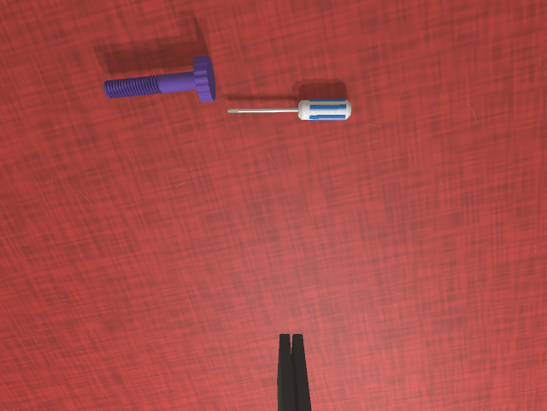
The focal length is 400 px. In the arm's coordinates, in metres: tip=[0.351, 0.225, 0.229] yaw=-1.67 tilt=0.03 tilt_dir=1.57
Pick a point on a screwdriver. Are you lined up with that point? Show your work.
Screwdriver: pixel (311, 110)
Going straight down, the gripper lands at: (281, 138)
Offset right in the image ≈ 0.025 m
Offset up in the image ≈ 0.032 m
Image right, in the arm's axes = (cos(yaw), sin(yaw)) = (cos(-1.67), sin(-1.67)) = (-0.099, -0.995)
Image up, in the arm's axes = (-sin(yaw), cos(yaw)) = (0.995, -0.099)
Move = offset right * image right + offset up * image up = 0.025 * (-0.099, -0.995) + 0.032 * (0.995, -0.099) = (0.029, -0.028) m
New position = tip + move = (0.351, 0.225) + (0.029, -0.028) = (0.380, 0.197) m
Distance to move = sqrt(0.029^2 + (-0.028)^2) = 0.040 m
Lined up (within 0.02 m)? 0.040 >= 0.02, so no
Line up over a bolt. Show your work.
Bolt: pixel (168, 82)
Going straight down, the gripper lands at: (281, 138)
Offset right in the image ≈ -0.100 m
Offset up in the image ≈ 0.050 m
Image right, in the arm's axes = (cos(yaw), sin(yaw)) = (cos(-1.67), sin(-1.67)) = (-0.099, -0.995)
Image up, in the arm's axes = (-sin(yaw), cos(yaw)) = (0.995, -0.099)
Move = offset right * image right + offset up * image up = -0.100 * (-0.099, -0.995) + 0.050 * (0.995, -0.099) = (0.060, 0.095) m
New position = tip + move = (0.351, 0.225) + (0.060, 0.095) = (0.411, 0.320) m
Distance to move = sqrt(0.060^2 + 0.095^2) = 0.112 m
Already lined up (within 0.02 m)? 0.112 >= 0.02, so no
